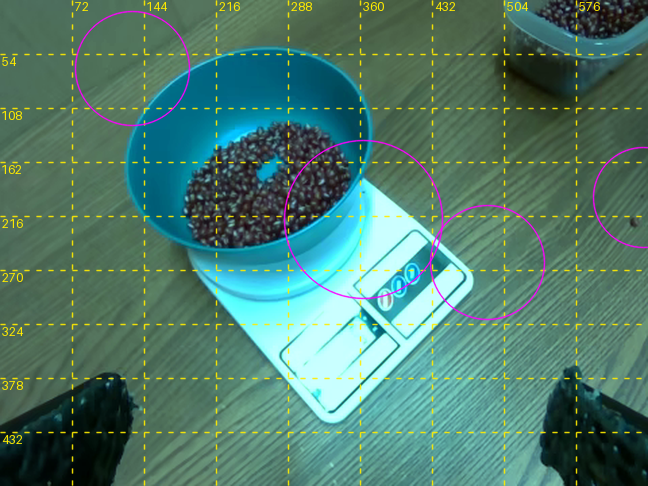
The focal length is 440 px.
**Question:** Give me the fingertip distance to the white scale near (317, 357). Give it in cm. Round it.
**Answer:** 22 centimeters

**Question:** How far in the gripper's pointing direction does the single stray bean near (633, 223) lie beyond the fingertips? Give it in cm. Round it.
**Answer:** 25 centimeters

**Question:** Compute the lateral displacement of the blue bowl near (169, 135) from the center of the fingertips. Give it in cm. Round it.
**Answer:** 13 centimeters to the left

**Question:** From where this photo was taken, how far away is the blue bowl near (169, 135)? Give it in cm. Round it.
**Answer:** 33 centimeters

